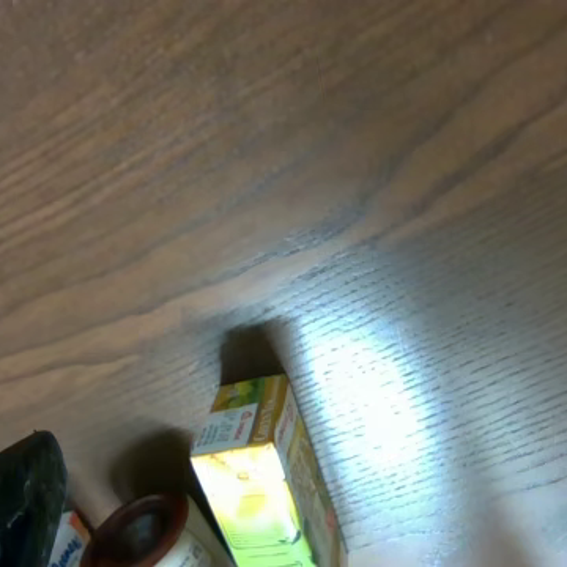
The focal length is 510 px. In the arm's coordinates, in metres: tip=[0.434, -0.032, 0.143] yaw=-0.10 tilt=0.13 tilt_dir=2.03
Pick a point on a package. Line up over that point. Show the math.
Package: at (254, 455)
Where the gripper would land: (334, 254)
Offset right in the image ≈ -0.031 m
Offset up in the image ≈ -0.074 m
Image right, in the arm's axes = (cos(yaw), sin(yaw)) = (cos(-0.10), sin(-0.10)) = (0.995, -0.100)
Image up, in the arm's axes = (-sin(yaw), cos(yaw)) = (0.100, 0.995)
Move = offset right · image right + offset up · image up = -0.031 · (0.995, -0.100) + (-0.074) · (0.100, 0.995) = (-0.038, -0.071) m
Target = tip + move = (0.434, -0.032) + (-0.038, -0.071) = (0.396, -0.103) m
Length of the move = √((-0.038)² + (-0.071)²) = 0.081 m
Lined up before the move (within 0.02 m)? 0.081 ≥ 0.02, so no
